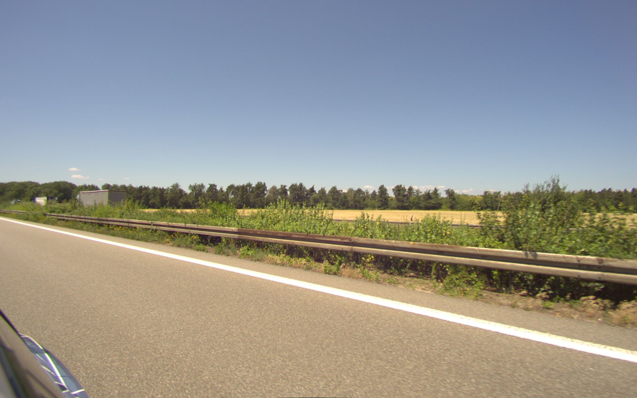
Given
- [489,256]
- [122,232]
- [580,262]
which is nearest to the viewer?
[580,262]

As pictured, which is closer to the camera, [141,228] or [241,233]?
[241,233]

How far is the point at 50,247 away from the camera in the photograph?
448 inches

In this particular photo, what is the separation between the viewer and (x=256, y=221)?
10.5 m

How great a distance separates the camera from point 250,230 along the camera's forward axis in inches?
355

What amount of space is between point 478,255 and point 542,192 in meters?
22.7

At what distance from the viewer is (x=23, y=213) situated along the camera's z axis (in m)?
32.7

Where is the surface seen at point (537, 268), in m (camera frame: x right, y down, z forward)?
(3.25, 1.00, 4.80)

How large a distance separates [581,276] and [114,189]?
5520cm

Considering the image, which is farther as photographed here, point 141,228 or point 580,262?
point 141,228

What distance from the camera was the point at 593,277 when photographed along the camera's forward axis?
4.39 m

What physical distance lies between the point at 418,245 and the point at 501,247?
51.8 inches

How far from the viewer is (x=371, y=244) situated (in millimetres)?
6676

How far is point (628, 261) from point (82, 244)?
1464 cm

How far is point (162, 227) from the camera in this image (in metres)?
12.7

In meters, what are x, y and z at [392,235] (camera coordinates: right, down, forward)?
(1.78, 0.81, 7.42)

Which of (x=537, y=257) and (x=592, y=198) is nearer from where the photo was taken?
(x=537, y=257)

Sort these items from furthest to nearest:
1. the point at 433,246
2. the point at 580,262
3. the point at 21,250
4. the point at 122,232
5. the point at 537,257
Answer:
the point at 122,232, the point at 21,250, the point at 433,246, the point at 537,257, the point at 580,262

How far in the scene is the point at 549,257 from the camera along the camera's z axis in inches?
185

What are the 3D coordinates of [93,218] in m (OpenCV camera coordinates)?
(-11.83, 1.05, 17.81)

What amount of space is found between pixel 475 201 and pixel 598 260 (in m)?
2.48

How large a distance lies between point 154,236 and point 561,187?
1049 inches

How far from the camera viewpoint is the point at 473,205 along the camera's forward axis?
261 inches
